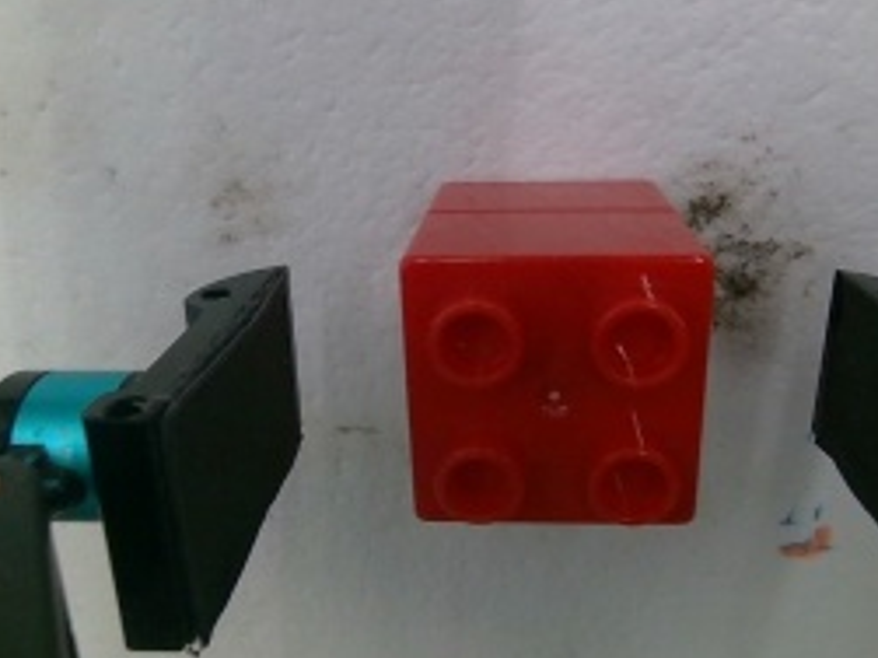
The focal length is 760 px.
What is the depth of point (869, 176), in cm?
10.7
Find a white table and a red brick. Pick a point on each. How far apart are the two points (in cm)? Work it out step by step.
White table: pixel (529, 33), depth ≈ 10.4 cm
Red brick: pixel (554, 386), depth ≈ 7.6 cm
Gap across the image ≈ 4.4 cm
Depth gap = 10.4 - 7.6 = 2.8 cm
Distance = √(gap across the image² + depth gap²) = √(4.4² + 2.8²) = 5.2 cm
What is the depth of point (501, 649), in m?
0.137
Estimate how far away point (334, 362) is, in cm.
12.0
